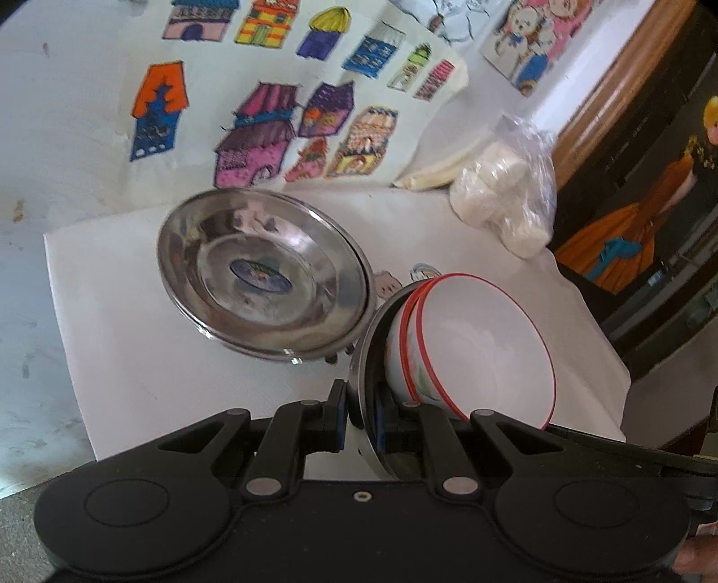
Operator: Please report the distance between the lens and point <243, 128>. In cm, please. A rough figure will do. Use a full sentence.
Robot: Measured from the camera, point <243, 128> is 25 centimetres away.
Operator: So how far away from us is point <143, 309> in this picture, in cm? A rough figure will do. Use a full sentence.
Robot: The camera sees point <143, 309> at a depth of 19 centimetres.
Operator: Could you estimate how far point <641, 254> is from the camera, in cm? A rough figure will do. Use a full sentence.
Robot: Point <641, 254> sits 98 centimetres from the camera.
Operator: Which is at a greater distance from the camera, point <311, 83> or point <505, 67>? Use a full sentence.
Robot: Of point <311, 83> and point <505, 67>, the camera is farther from point <505, 67>.
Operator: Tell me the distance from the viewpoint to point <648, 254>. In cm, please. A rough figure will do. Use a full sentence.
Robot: Point <648, 254> sits 99 centimetres from the camera.
